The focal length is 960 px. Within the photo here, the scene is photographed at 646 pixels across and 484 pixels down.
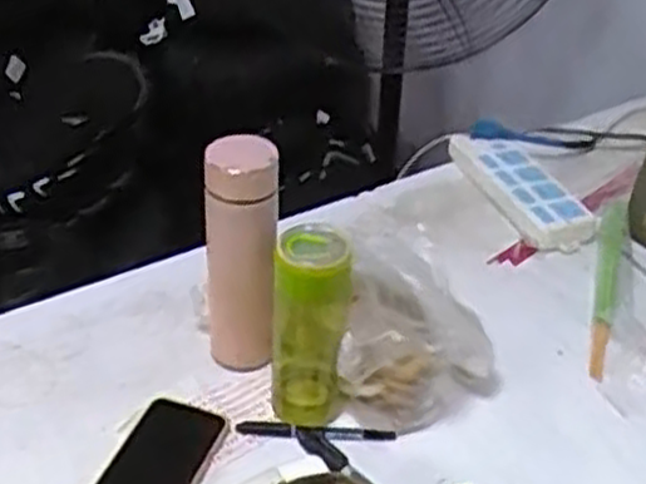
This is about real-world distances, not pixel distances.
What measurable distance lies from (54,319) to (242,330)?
0.728 ft

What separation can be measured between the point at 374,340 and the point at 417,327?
73mm

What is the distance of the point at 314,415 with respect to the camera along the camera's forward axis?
89.9cm

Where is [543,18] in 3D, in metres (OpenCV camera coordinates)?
(0.362, -0.367, 1.577)

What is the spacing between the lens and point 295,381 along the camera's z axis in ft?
3.016

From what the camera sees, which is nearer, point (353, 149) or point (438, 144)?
point (438, 144)

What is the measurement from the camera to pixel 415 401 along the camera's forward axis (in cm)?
90.7

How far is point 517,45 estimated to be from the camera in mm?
1613

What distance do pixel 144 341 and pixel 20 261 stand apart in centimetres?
73.3

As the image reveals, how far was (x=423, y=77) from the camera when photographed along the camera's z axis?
5.430 feet

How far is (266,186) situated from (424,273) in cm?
22.8

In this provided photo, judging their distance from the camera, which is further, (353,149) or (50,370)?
(353,149)

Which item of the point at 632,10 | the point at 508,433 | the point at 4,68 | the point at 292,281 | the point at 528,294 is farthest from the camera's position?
the point at 4,68

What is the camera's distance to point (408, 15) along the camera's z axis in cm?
157.7

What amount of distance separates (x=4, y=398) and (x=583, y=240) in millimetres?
688

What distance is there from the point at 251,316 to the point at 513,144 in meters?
0.549

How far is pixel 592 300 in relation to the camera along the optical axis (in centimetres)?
108.5

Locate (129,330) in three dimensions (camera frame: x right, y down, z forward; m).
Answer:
(-0.208, 0.095, 1.021)

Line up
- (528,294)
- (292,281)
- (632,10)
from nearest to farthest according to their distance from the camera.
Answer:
(292,281)
(528,294)
(632,10)

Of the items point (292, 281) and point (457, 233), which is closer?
point (292, 281)

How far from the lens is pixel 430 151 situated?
1349 millimetres

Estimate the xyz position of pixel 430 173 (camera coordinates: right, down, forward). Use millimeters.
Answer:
(143, -91, 1276)

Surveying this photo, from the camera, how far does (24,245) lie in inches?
65.25
